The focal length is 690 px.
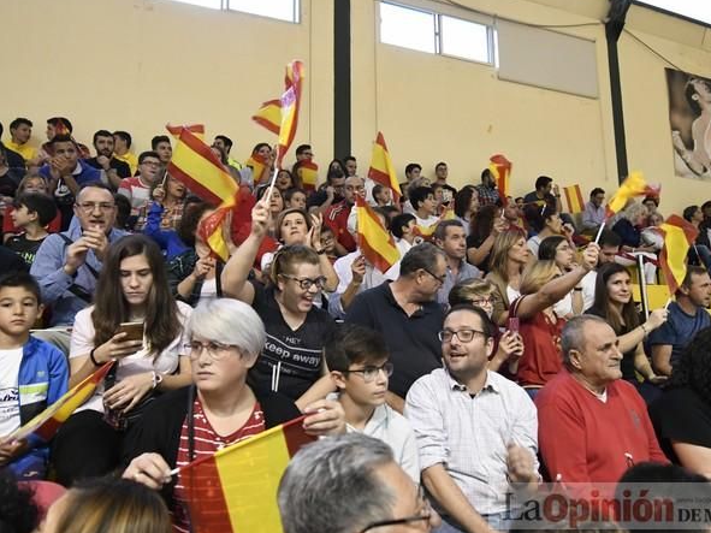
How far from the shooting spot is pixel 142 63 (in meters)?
8.37

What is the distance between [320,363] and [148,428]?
3.27 feet

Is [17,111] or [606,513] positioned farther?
[17,111]

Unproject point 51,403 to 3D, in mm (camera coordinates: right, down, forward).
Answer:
(-1099, 496, 2555)

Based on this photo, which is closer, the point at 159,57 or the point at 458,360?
the point at 458,360

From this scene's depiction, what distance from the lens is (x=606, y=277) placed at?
4022 millimetres

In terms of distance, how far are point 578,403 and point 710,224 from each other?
895 centimetres

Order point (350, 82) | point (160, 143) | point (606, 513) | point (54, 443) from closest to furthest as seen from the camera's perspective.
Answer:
point (606, 513) → point (54, 443) → point (160, 143) → point (350, 82)

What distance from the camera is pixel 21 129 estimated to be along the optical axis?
287 inches

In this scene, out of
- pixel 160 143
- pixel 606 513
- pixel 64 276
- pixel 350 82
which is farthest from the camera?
pixel 350 82

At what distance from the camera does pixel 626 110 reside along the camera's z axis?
455 inches

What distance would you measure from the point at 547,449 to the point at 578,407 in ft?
0.65

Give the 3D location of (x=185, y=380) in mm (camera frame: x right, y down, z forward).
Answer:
(-617, 416, 2554)

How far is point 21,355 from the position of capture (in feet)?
8.51

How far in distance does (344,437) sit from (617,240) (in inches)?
215

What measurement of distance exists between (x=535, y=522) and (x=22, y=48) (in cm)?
786

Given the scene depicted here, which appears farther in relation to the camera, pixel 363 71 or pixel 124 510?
pixel 363 71

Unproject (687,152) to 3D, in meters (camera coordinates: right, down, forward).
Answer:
(5.79, -1.99, 11.91)

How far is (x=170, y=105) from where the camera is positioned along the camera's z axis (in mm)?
8409

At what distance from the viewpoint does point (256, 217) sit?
2778 millimetres

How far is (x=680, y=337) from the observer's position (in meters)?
4.29

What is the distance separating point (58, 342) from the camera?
9.85 feet

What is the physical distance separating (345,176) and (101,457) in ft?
20.8
